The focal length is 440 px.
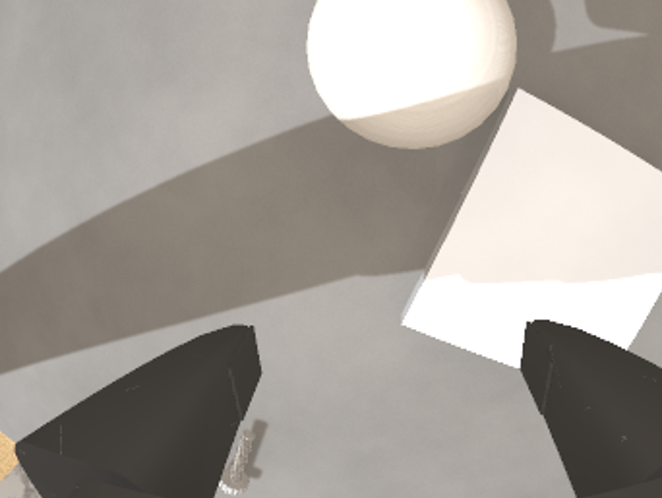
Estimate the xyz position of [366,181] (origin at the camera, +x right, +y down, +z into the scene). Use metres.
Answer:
(0.012, -0.023, 0.150)

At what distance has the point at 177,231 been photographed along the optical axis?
0.543 feet

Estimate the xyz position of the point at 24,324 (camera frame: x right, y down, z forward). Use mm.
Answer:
(-162, 43, 195)

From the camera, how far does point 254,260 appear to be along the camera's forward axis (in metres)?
0.164

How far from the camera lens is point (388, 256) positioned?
156 millimetres

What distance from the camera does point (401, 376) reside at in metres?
0.170

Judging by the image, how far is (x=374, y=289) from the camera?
6.32 inches

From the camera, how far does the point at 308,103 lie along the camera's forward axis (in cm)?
14.5

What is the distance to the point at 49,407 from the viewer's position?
21.0 cm

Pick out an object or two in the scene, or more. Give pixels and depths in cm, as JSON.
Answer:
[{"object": "tile", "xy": [550, 237], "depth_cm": 13.8}, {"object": "bolt", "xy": [235, 477], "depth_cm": 18.7}, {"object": "ball", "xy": [411, 45], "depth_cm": 8.4}]

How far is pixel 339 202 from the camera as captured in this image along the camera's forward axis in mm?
153
